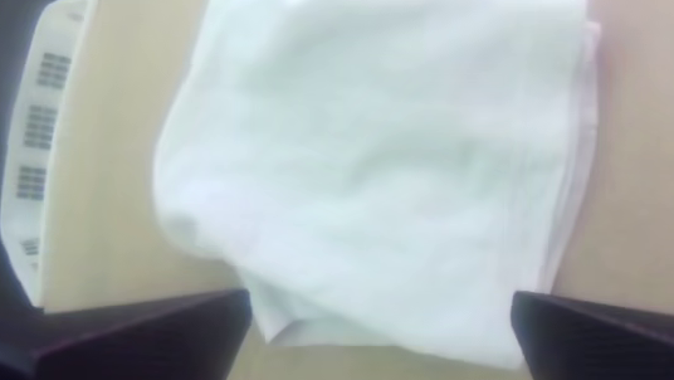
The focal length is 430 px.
- For pixel (166, 379) and pixel (287, 378), whose distance to the camera is larger?
- pixel (287, 378)
- What's the depth of pixel (491, 55) in this frame?
- 7.0 inches
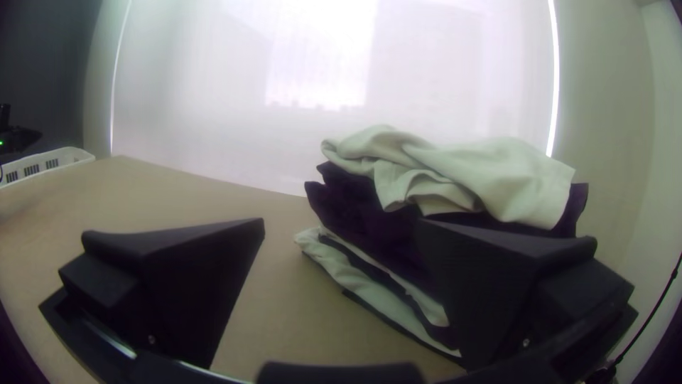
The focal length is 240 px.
- For pixel (369, 278) and pixel (476, 72), whose distance to the camera is larger?
- pixel (476, 72)
- What's the depth of pixel (428, 109) in this frame?
- 25.1 inches
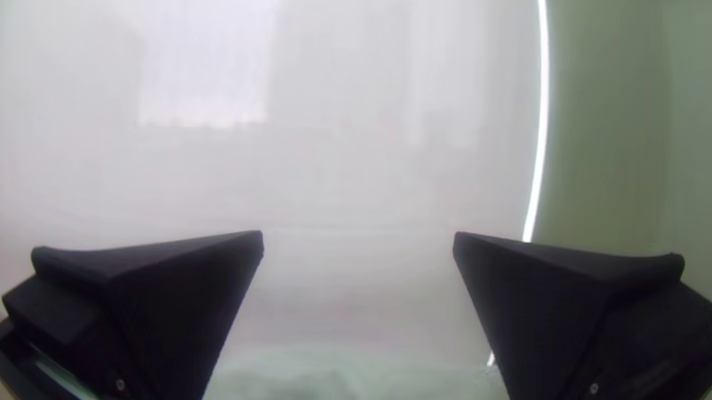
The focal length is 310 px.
- For pixel (524, 84) and pixel (193, 212), whose distance to the camera is larger?
- pixel (524, 84)
- What's the depth of pixel (441, 265) in this frame?
- 22.8 inches
